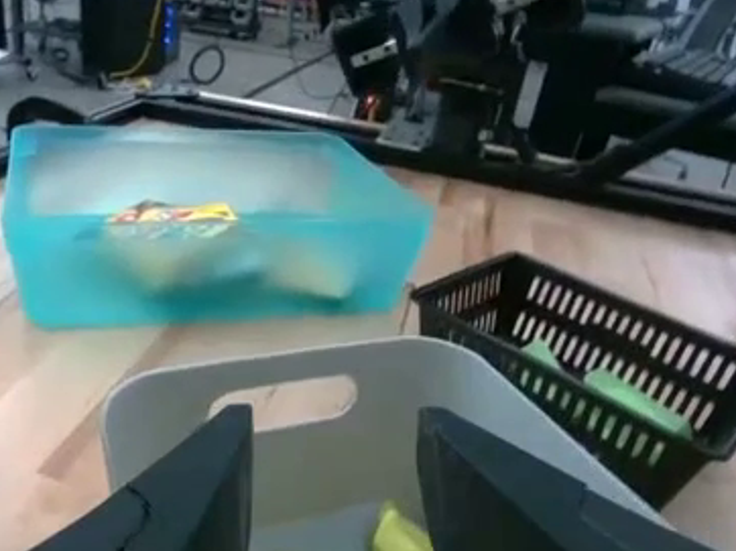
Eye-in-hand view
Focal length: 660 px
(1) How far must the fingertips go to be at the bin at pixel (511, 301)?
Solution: roughly 15.1 inches
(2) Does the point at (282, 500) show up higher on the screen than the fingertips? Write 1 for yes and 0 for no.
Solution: 0
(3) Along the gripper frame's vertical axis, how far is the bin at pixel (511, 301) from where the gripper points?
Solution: 3.6 inches down
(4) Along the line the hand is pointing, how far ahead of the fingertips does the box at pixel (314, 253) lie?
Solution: roughly 12.9 inches
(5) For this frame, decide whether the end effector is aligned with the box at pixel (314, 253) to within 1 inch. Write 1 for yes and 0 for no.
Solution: 0
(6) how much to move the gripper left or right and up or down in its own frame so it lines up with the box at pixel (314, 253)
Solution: 0.5 inches right, 2.1 inches down
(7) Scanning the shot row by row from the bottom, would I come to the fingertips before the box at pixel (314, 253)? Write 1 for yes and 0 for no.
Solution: 1
